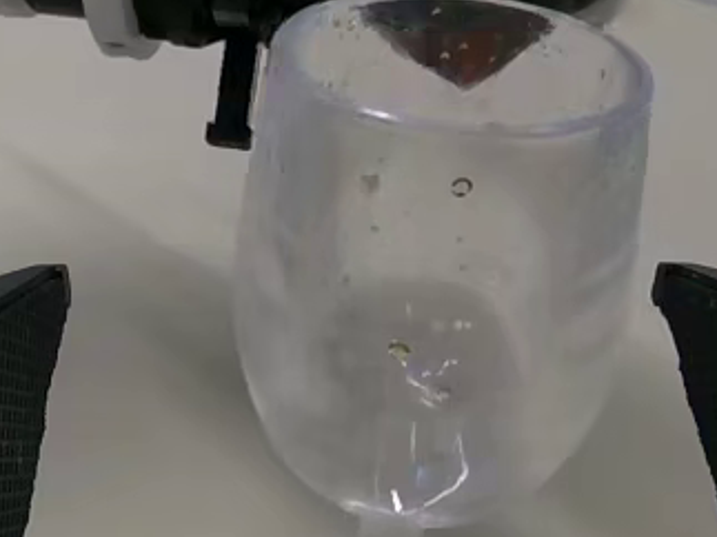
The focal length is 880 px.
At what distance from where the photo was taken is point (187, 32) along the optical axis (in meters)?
0.243

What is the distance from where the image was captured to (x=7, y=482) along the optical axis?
8.0 centimetres

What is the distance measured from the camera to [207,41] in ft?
0.812

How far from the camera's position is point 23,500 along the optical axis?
0.278 feet

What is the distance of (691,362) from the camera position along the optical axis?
0.337 ft

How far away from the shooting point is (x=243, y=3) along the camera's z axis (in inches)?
9.08
